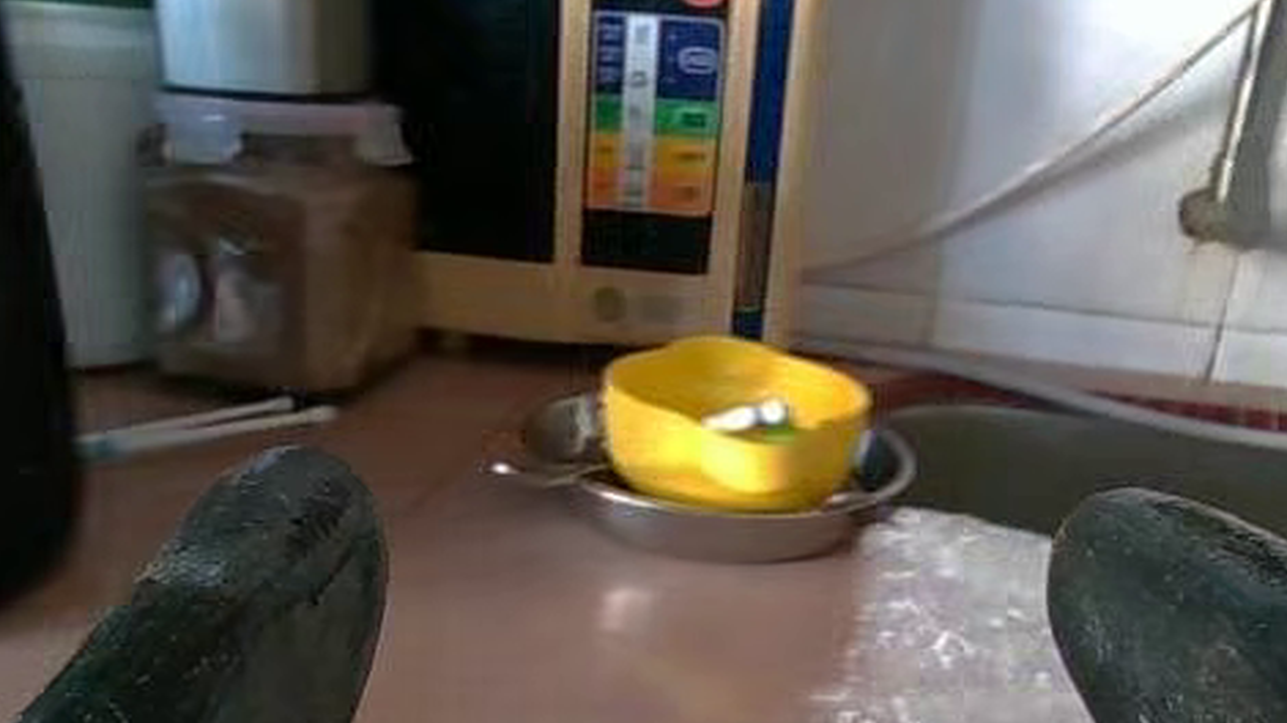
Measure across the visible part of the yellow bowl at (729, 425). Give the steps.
Physical span ≈ 10.0 cm
Edge pixels: (604, 400), (853, 450)
Span in the image = sqrt((853 - 604)^2 + (450 - 400)^2) = 254 px
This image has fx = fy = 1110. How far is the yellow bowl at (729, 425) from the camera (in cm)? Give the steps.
Depth = focal length * physical span / span in the image = 1110 * 10.0 / 254 = 43.7 cm
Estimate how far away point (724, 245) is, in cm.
60.3
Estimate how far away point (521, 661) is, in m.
0.352
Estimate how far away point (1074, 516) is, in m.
0.104
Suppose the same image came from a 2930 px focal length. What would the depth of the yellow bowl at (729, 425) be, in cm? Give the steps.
Depth = focal length * physical span / span in the image = 2930 * 10.0 / 254 = 115.4 cm
